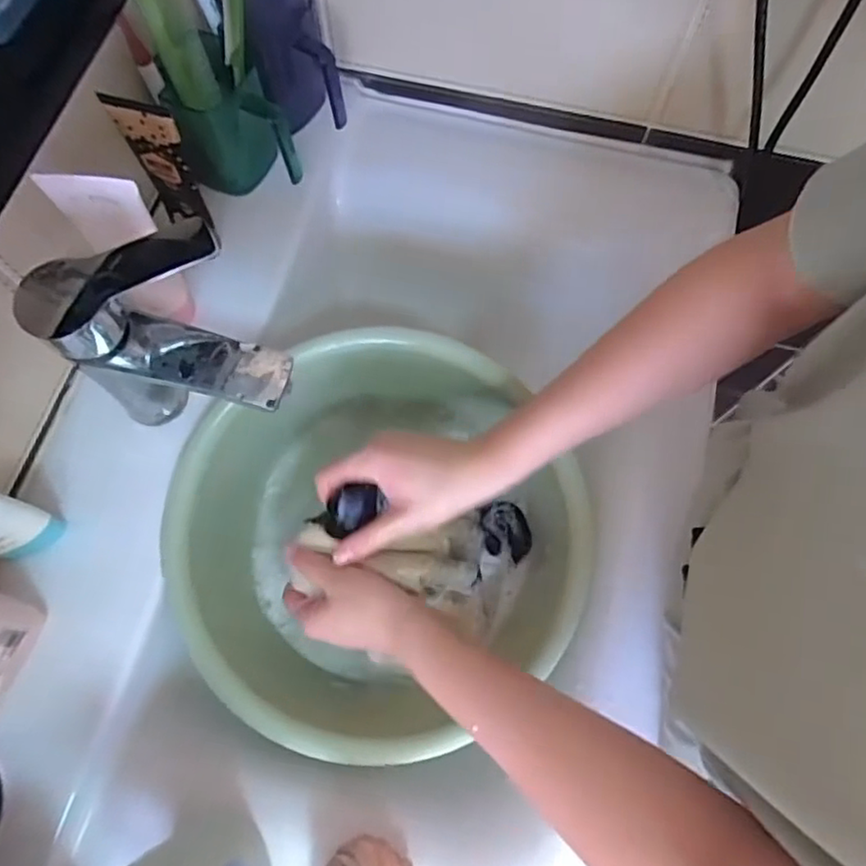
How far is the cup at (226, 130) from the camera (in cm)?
51.3
